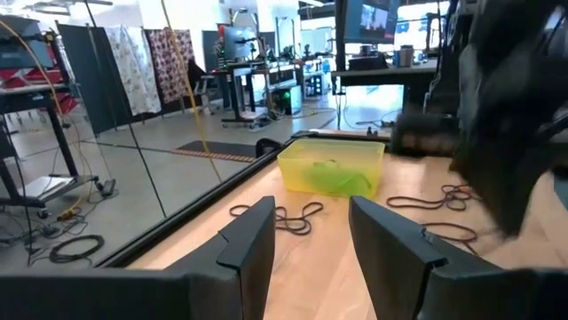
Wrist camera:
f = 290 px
Query: If I wanted my jaws lined up with the shallow yellow plastic basket located at <328, 167>, how far would I slide sideways?
Result: right: 62 mm
